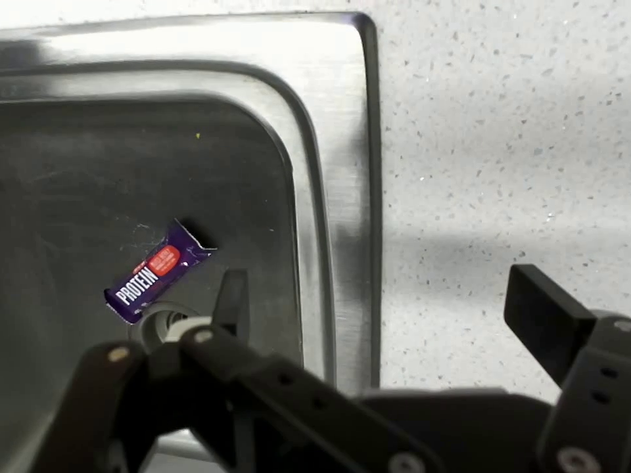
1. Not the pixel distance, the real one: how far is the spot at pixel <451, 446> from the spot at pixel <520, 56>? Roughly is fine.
20 cm
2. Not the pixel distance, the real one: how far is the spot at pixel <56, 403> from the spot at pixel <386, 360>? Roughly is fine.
45 cm
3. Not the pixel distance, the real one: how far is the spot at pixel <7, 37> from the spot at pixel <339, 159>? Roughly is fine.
20 cm
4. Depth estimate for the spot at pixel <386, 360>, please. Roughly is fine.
31 cm
